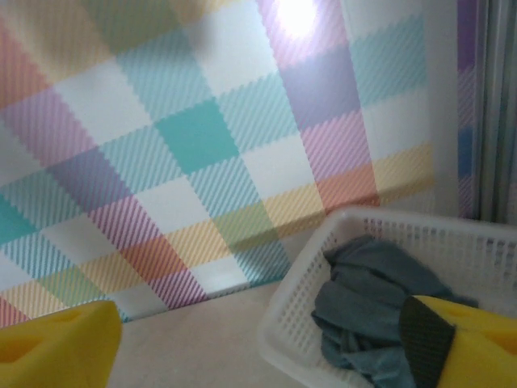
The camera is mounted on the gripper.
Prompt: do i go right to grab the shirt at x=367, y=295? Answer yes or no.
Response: yes

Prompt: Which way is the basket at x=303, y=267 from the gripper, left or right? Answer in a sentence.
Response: I'm going with right.

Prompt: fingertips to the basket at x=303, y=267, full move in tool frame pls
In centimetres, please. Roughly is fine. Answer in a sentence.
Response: Shift 7 centimetres to the right, 22 centimetres down and 29 centimetres forward.

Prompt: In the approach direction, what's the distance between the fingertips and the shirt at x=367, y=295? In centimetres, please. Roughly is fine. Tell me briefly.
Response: Estimated 23 centimetres.

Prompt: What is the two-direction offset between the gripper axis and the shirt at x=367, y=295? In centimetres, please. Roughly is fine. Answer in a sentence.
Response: The alignment correction needed for the shirt at x=367, y=295 in the tool frame is 14 centimetres to the right and 22 centimetres down.

